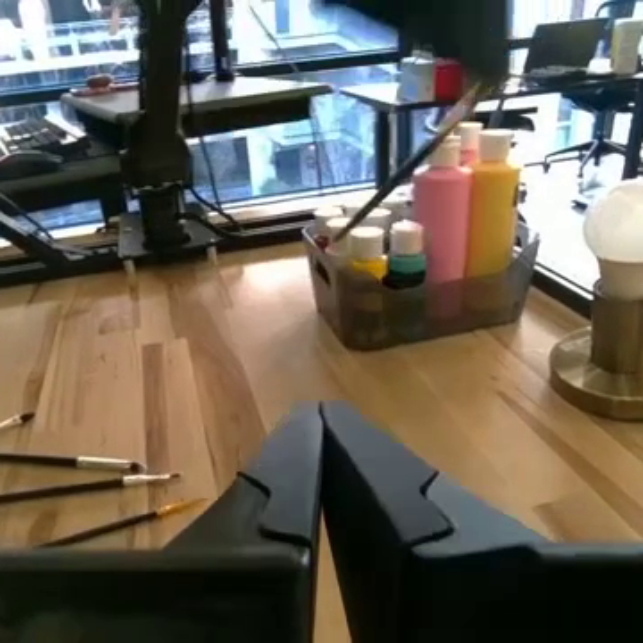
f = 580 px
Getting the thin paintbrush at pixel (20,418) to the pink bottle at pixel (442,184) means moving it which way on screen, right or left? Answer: Right
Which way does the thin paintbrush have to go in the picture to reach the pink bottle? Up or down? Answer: Up
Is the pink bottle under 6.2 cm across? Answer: Yes
